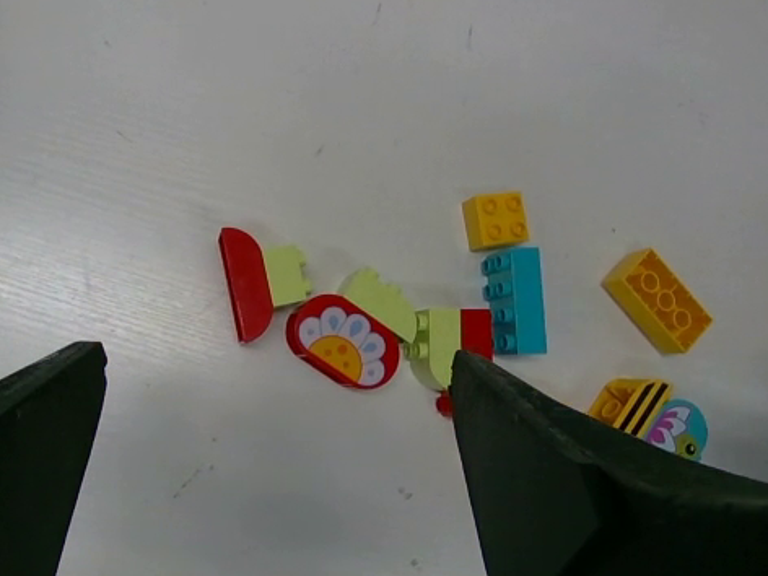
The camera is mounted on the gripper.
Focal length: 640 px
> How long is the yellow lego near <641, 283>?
7.0 centimetres
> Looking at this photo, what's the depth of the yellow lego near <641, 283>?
40.0 centimetres
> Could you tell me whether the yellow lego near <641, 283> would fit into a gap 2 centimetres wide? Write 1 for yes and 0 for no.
0
